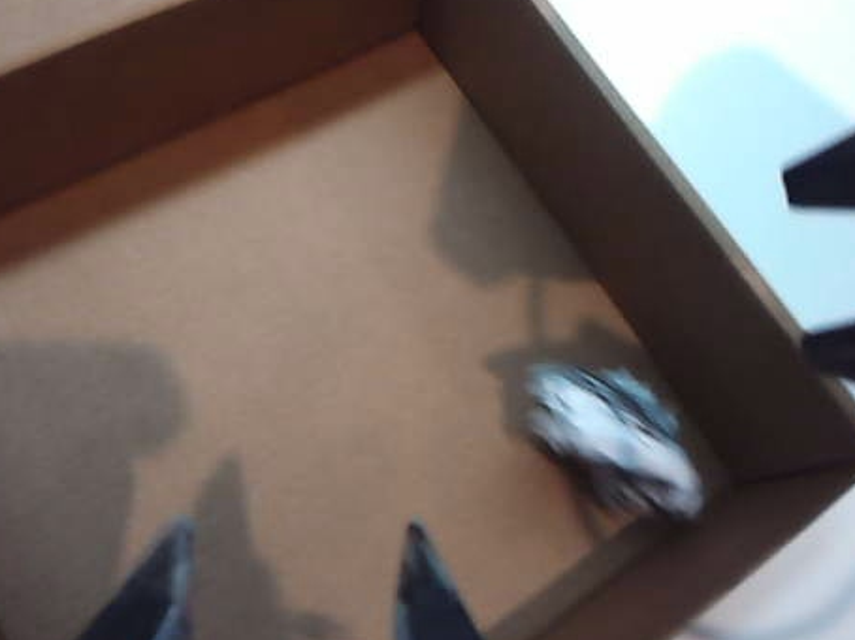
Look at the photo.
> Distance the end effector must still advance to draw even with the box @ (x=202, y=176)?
0.177 meters
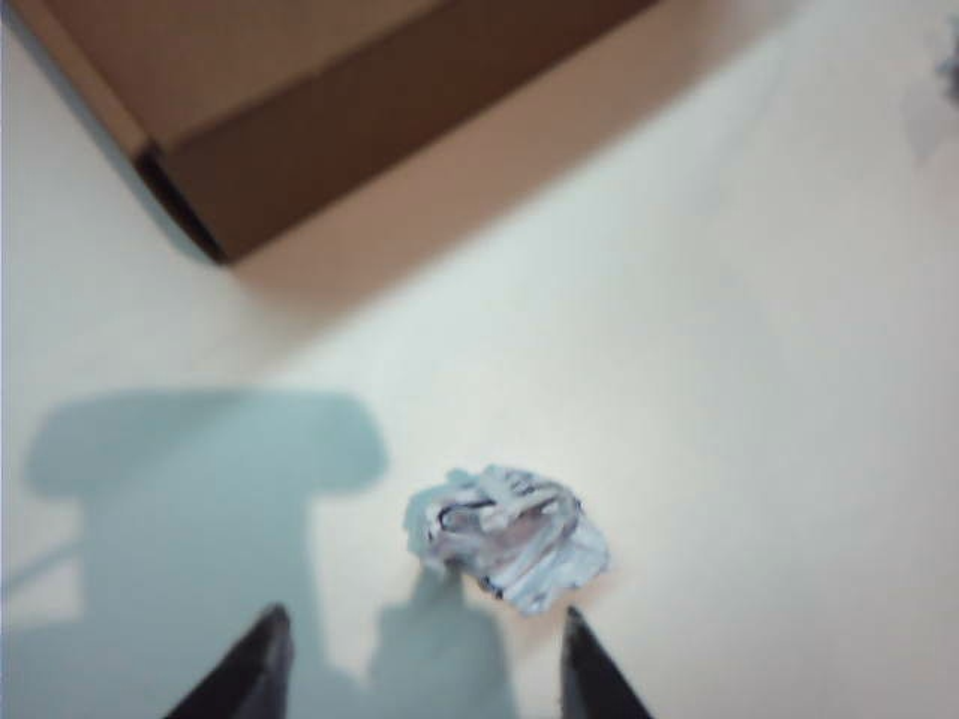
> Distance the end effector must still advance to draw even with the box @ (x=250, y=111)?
0.076 meters
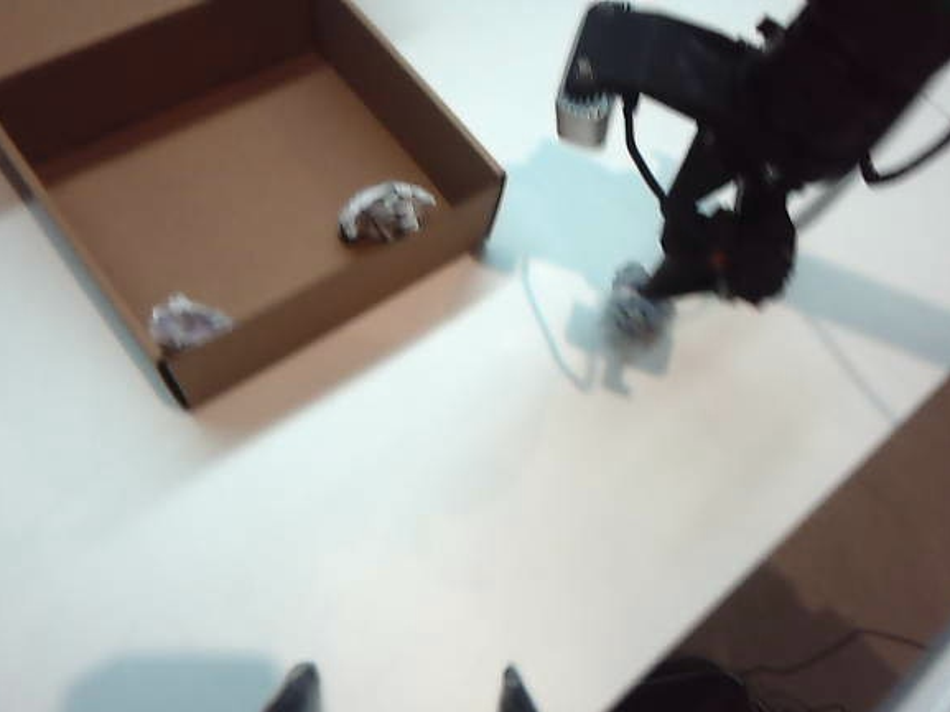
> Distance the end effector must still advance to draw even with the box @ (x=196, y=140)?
0.408 meters
